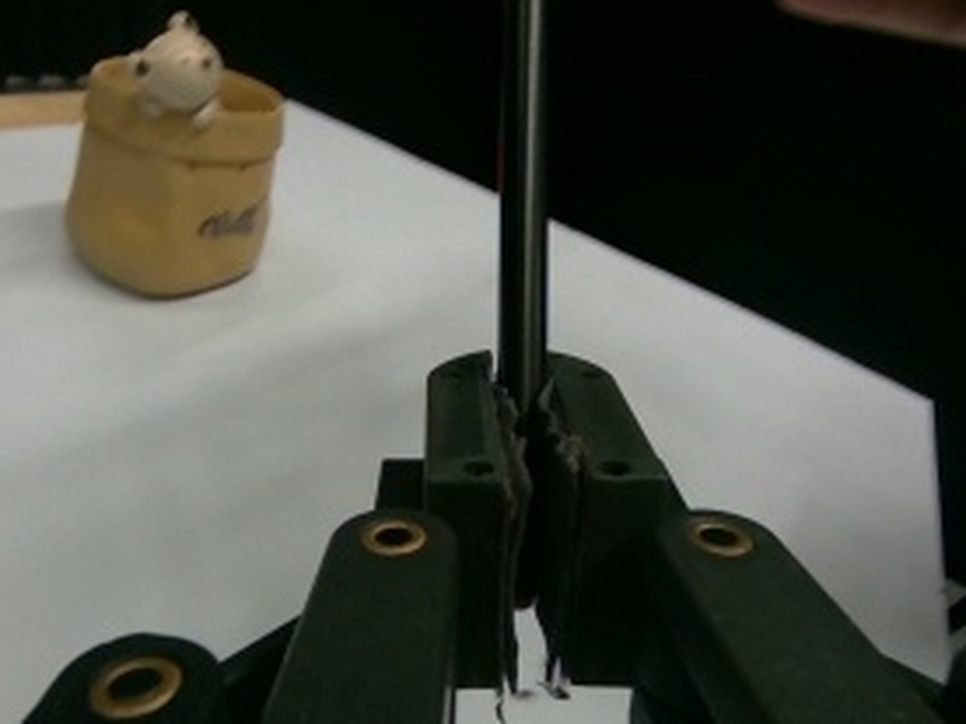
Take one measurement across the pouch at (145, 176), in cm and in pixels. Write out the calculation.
Actual span ≈ 7.2 cm
Edges: (79, 166), (266, 196)
Apparent span = sqrt((266 - 79)^2 + (196 - 166)^2) = 189 px
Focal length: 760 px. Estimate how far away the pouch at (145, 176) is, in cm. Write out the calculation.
Distance from the camera = focal length * actual span / apparent span = 760 * 7.2 / 189 = 29.0 cm
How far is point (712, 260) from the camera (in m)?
0.685
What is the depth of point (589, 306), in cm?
43.6
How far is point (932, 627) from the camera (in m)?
0.282
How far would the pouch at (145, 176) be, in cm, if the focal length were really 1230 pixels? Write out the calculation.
Distance from the camera = focal length * actual span / apparent span = 1230 * 7.2 / 189 = 46.9 cm
